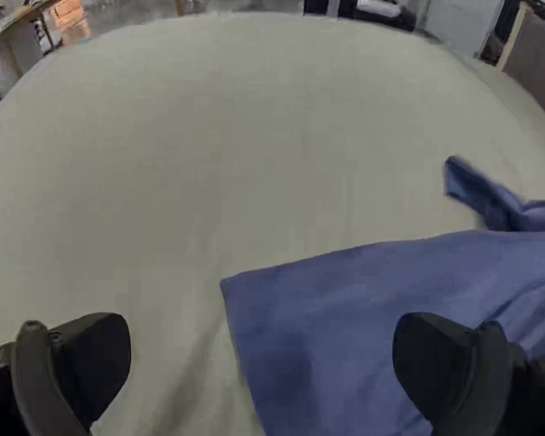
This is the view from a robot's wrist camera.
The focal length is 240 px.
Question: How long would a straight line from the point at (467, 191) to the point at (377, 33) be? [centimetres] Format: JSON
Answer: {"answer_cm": 57.1}

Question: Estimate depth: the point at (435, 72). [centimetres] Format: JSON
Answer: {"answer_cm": 40.0}

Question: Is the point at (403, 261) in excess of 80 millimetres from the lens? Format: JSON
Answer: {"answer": true}

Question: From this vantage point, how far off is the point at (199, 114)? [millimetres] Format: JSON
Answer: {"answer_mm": 271}

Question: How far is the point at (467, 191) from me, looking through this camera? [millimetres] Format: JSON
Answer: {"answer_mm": 228}

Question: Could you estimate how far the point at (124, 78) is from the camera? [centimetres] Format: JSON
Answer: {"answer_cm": 33.4}

